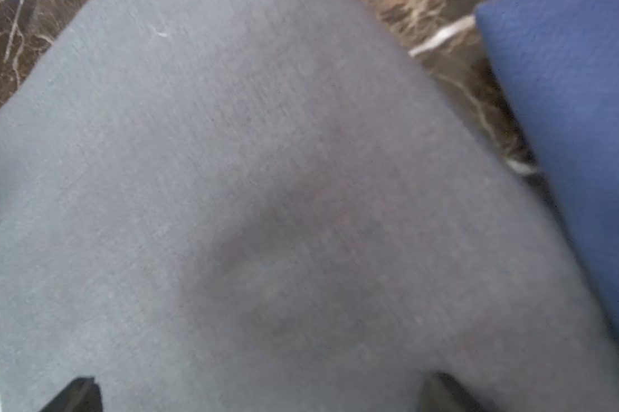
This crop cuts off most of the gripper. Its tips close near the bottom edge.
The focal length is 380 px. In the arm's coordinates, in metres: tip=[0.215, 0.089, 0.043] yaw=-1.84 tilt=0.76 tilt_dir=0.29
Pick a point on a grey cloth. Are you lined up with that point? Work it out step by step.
Grey cloth: at (265, 242)
Going straight down, the gripper lands at: (284, 380)
Offset right in the picture ~ -0.006 m
Offset up in the picture ~ 0.038 m
Picture right, in the arm's axes = (cos(yaw), sin(yaw)) = (cos(-1.84), sin(-1.84)) = (-0.266, -0.964)
Picture up, in the arm's axes = (-sin(yaw), cos(yaw)) = (0.964, -0.266)
Move = offset right * picture right + offset up * picture up = -0.006 * (-0.266, -0.964) + 0.038 * (0.964, -0.266) = (0.038, -0.004) m
Target = tip + move = (0.215, 0.089) + (0.038, -0.004) = (0.253, 0.085) m
Distance to move = sqrt(0.038**2 + (-0.004)**2) = 0.038 m
Lined up (within 0.02 m)? 0.038 >= 0.02, so no
